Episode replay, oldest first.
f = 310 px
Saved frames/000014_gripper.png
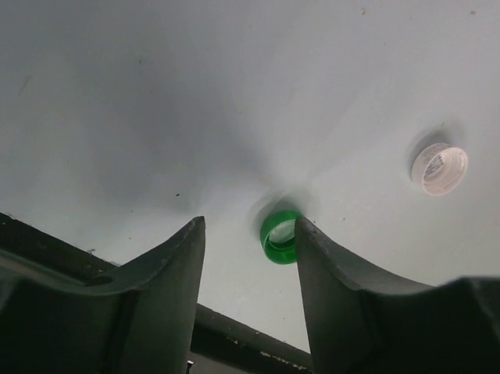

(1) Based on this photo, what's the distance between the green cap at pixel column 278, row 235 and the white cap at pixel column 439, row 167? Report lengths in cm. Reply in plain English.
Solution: It comes to 10.6cm.
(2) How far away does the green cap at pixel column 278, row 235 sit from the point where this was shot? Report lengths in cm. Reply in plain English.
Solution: Approximately 17.4cm.
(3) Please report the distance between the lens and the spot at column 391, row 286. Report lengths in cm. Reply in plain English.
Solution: That's 7.1cm.
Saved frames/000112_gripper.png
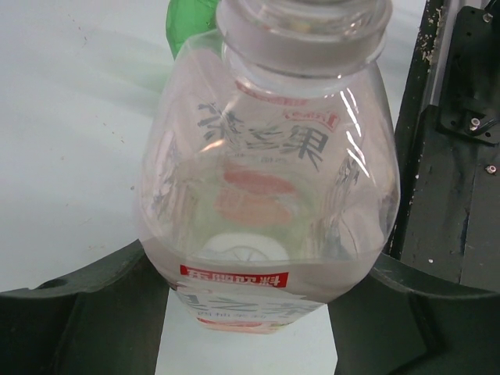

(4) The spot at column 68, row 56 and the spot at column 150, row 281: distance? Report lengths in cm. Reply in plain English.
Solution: The distance is about 37.6cm.
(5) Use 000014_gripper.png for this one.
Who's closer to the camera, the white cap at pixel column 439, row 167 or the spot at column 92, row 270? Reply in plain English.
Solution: I'd say the spot at column 92, row 270.
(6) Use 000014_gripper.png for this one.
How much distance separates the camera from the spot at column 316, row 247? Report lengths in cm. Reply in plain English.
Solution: It's roughly 10.7cm from the lens.
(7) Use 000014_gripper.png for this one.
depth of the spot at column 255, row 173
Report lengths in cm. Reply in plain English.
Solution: Roughly 15.5cm from the viewpoint.
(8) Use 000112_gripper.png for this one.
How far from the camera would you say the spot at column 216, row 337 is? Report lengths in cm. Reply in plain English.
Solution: It's about 27.7cm away.
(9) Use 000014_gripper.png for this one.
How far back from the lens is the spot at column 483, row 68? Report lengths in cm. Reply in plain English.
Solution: It's 16.2cm away.
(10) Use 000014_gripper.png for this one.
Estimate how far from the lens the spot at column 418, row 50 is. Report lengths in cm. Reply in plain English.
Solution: 14.8cm or so.
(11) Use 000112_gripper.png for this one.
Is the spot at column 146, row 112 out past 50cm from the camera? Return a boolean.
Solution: False
